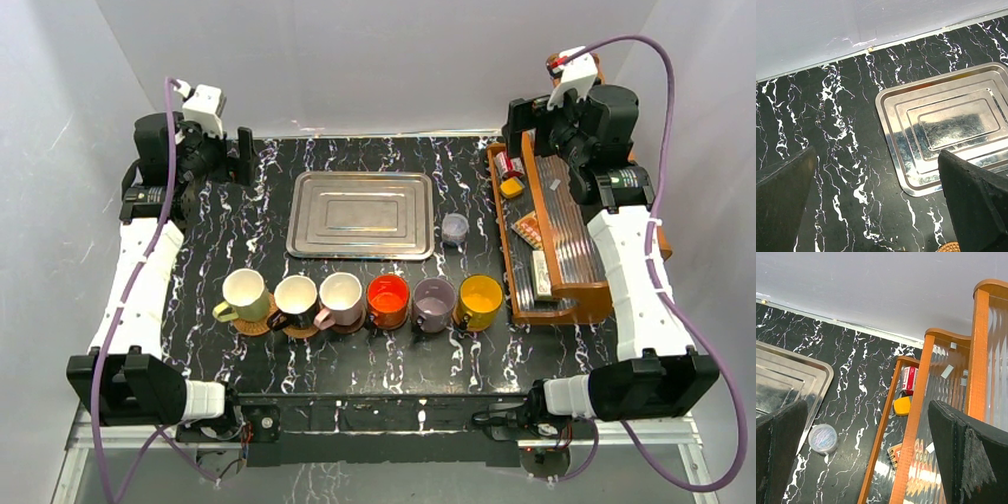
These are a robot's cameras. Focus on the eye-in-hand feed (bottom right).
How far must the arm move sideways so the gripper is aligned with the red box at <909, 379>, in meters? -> Approximately 0.090 meters to the right.
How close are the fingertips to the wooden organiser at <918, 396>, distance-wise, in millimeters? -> The wooden organiser at <918, 396> is 244 millimeters away.
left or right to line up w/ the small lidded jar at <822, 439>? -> For the small lidded jar at <822, 439>, it's left.
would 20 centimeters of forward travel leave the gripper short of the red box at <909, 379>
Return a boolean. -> True
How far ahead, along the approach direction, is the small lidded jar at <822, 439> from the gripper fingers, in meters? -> About 0.100 meters.
